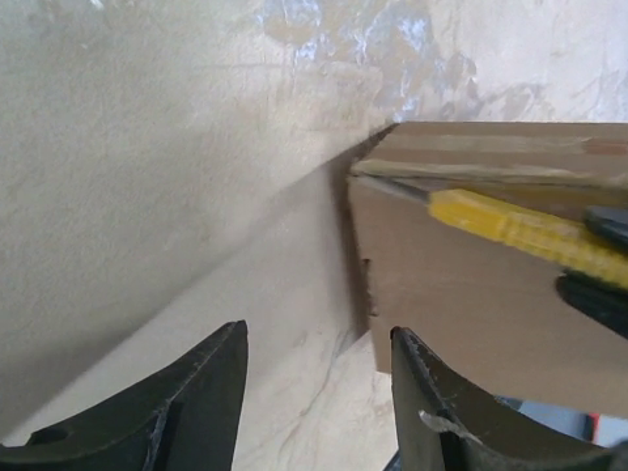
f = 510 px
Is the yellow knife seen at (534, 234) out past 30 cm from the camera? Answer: no
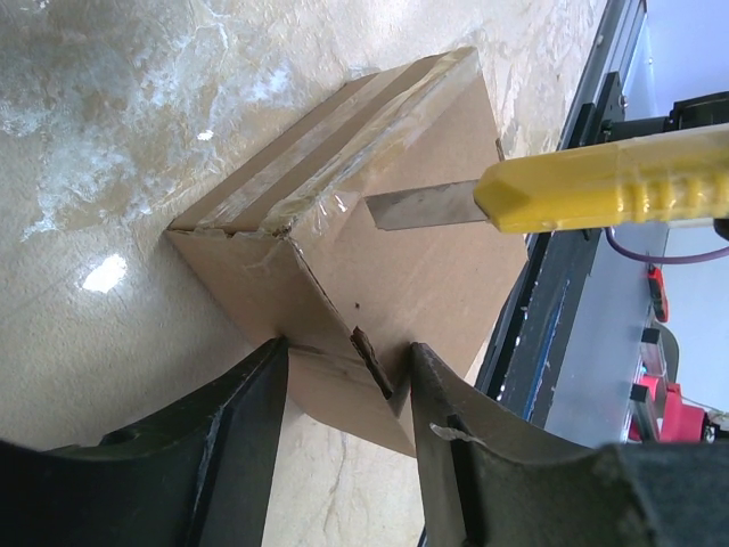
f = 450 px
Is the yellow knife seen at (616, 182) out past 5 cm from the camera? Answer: yes
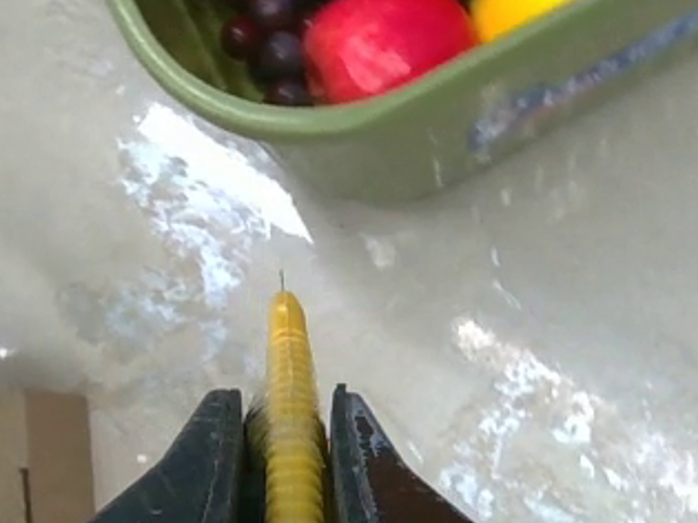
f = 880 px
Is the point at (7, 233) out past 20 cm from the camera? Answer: yes
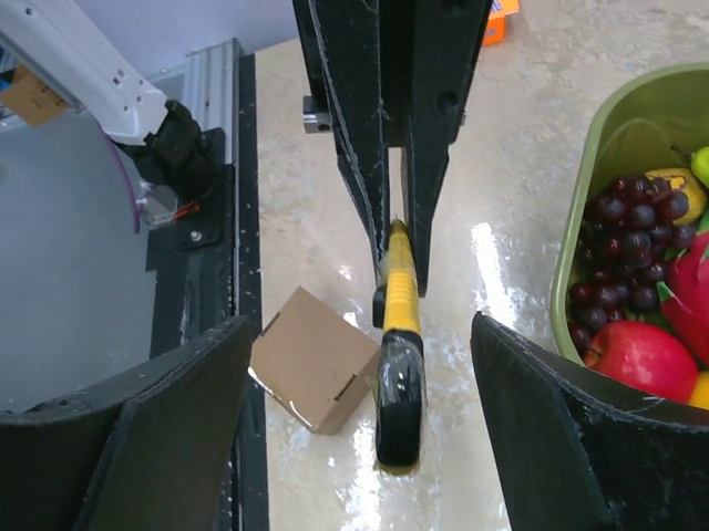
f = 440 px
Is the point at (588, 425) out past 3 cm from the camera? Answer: yes
